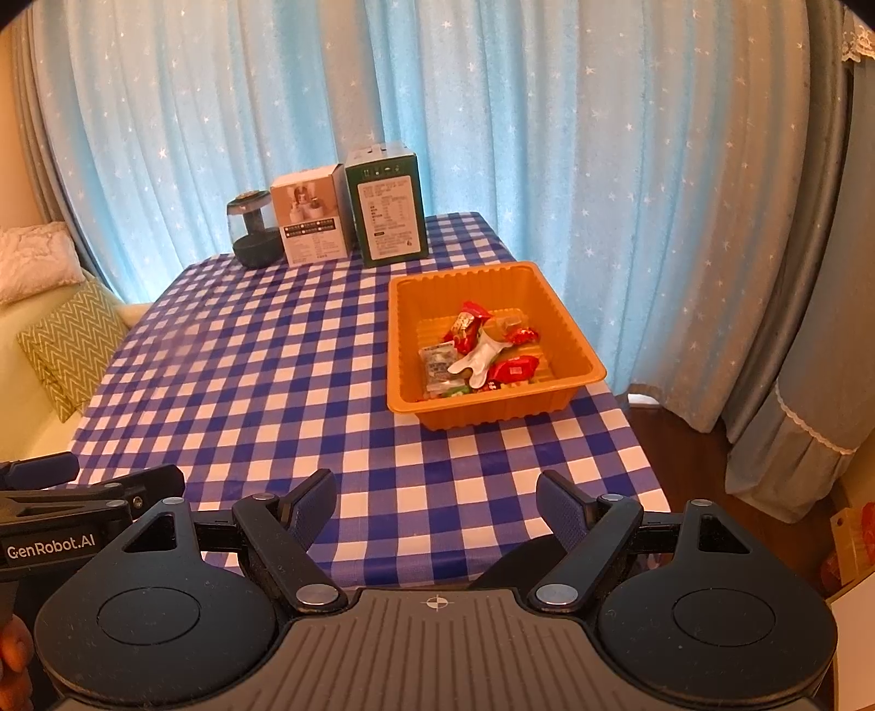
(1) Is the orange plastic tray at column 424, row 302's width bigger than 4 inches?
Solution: Yes
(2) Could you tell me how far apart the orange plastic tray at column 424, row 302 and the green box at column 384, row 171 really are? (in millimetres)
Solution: 264 millimetres
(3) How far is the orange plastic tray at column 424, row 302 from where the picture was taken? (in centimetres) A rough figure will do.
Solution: 58 centimetres
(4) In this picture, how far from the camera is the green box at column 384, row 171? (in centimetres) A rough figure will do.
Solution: 64 centimetres
